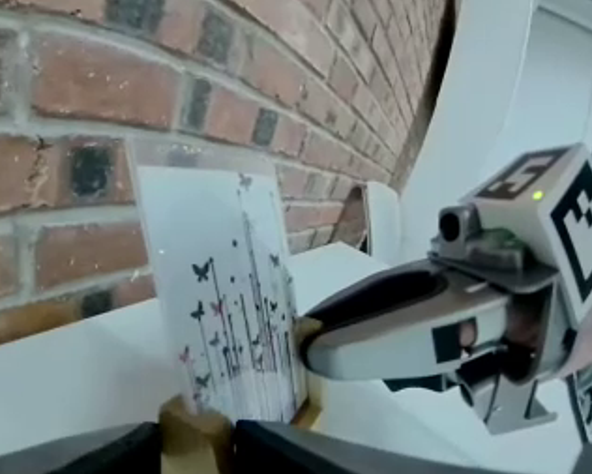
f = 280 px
Prompt: Depth ordering question: pixel [148, 437] in front of pixel [38, 385] relative to the camera?
Response: Yes.

Prompt: I need the actual distance from pixel [195, 85] to pixel [351, 102], not the on-screen one. Answer in millimeters.
Response: About 362 millimetres.

Prompt: Estimate the camera's range to pixel [351, 102]. Answer in millimeters.
Response: About 508 millimetres.

Prompt: Estimate depth: pixel [193, 330]. Answer in millimeters.
Response: About 84 millimetres.

Prompt: Find the depth of pixel [195, 85]. Answer in millimeters.
Response: About 212 millimetres.

Prompt: Pixel [208, 396] — depth? Answer in millimeters.
Response: About 85 millimetres.

Prompt: Quick sanity check: pixel [266, 117] more than 500 millimetres out from the camera?
Response: No.

Prompt: If you stretched a string from pixel [266, 117] straight to pixel [208, 396], how long would it be? Answer in millimeters.
Response: About 295 millimetres.

